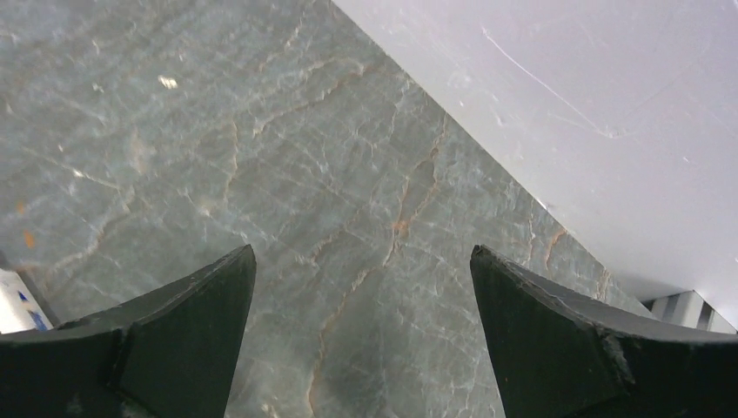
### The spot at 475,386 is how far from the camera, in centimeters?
19.2 cm

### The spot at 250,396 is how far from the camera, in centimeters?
15.8 cm

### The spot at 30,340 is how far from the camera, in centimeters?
5.3 cm

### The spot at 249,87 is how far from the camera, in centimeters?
23.1 cm

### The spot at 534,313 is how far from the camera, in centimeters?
9.4 cm

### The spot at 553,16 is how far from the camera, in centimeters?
23.8 cm

